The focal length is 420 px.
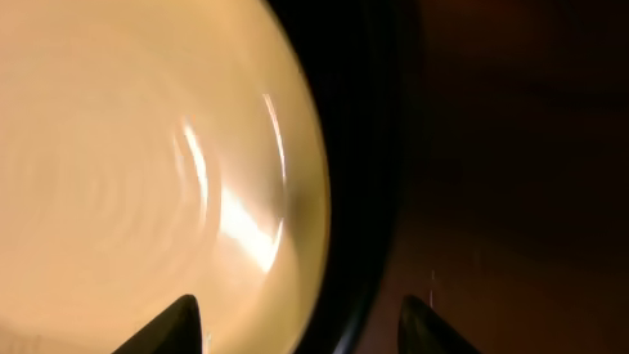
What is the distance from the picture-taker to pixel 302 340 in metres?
0.14

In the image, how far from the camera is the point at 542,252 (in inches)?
5.49

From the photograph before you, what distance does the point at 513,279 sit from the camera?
0.14 m

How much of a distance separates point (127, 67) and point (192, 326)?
9.9cm

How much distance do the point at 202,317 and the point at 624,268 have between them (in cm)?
14.2

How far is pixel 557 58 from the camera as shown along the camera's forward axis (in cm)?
13.6

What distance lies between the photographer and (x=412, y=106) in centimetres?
13.9

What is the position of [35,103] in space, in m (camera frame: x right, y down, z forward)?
(-0.103, -0.027, 0.149)

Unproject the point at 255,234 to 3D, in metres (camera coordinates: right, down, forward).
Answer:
(-0.021, 0.020, 0.146)

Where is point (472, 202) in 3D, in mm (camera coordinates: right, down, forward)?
(52, 9, 140)

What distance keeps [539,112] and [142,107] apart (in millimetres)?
134

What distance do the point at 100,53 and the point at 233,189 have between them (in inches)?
2.71

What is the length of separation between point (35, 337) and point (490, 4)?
0.20 meters

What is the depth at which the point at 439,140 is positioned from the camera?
5.49 inches

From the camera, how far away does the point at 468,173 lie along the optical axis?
140 millimetres

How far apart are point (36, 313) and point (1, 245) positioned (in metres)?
0.03

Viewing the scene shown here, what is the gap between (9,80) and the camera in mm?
149

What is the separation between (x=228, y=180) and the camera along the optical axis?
5.74 inches
